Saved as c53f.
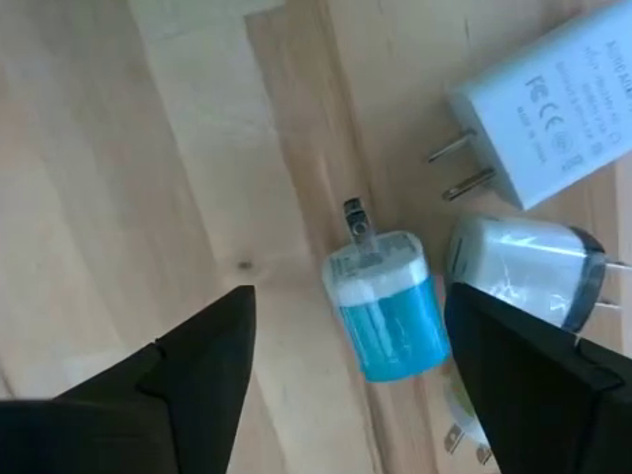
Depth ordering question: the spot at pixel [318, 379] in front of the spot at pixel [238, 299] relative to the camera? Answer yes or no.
no
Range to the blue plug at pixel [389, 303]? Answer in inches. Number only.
4.7
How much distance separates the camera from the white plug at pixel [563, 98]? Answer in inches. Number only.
4.2
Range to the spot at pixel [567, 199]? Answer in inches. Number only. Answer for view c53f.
5.5
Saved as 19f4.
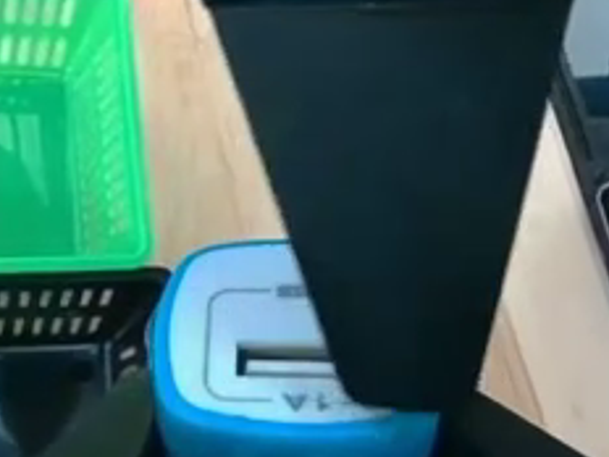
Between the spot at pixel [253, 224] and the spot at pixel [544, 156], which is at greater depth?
spot at pixel [544, 156]
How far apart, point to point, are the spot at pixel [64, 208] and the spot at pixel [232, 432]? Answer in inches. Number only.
10.7
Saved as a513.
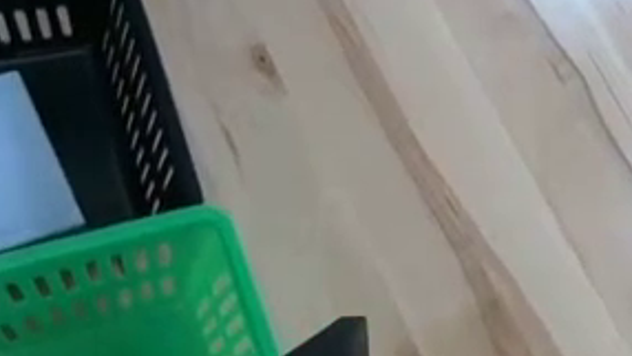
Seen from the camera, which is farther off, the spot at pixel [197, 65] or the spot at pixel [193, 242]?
spot at pixel [197, 65]
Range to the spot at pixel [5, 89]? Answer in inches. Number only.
10.9
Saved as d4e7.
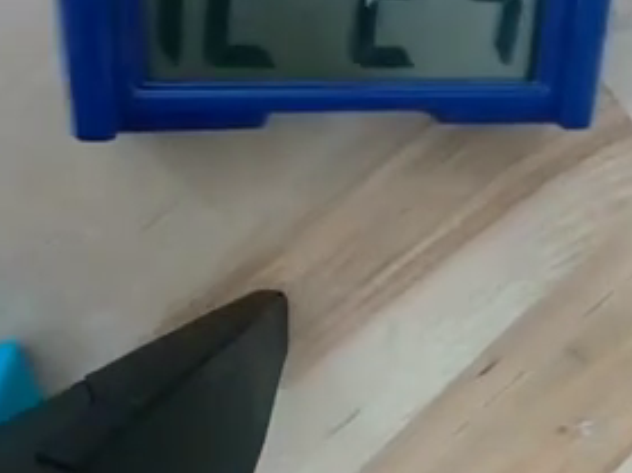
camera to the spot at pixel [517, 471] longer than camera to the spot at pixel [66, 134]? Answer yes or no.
yes
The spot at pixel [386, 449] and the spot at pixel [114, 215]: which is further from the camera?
spot at pixel [386, 449]
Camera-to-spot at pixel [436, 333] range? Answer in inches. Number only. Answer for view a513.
11.2
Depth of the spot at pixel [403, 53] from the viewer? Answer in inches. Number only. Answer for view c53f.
5.0
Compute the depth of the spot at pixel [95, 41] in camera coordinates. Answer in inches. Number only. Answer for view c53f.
5.0
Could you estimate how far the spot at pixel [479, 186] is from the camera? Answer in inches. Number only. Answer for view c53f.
5.4
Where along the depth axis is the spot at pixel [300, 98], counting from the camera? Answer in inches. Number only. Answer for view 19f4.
2.7
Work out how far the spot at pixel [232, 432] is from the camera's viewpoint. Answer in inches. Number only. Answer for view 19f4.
3.0
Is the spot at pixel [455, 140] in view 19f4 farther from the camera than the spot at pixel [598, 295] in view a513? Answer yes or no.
no
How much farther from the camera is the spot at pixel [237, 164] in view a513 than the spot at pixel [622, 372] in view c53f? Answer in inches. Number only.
9.4
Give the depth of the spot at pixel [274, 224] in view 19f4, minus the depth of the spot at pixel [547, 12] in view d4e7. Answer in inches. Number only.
11.2
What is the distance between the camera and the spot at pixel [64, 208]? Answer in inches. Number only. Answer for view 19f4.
13.1
